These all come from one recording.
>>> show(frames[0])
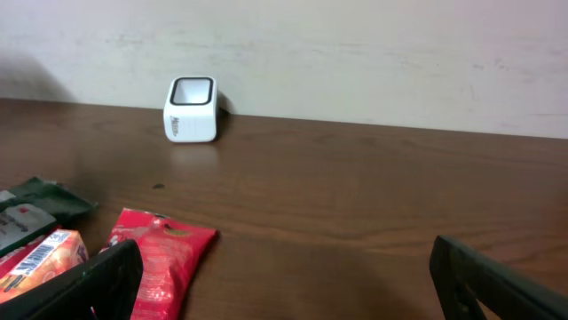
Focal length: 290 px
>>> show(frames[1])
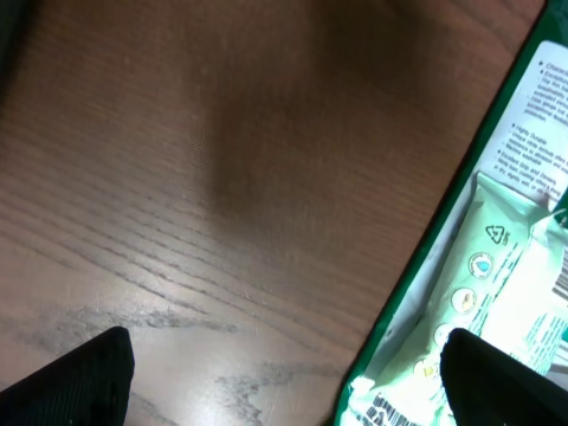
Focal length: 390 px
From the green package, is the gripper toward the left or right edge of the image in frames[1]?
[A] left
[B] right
A
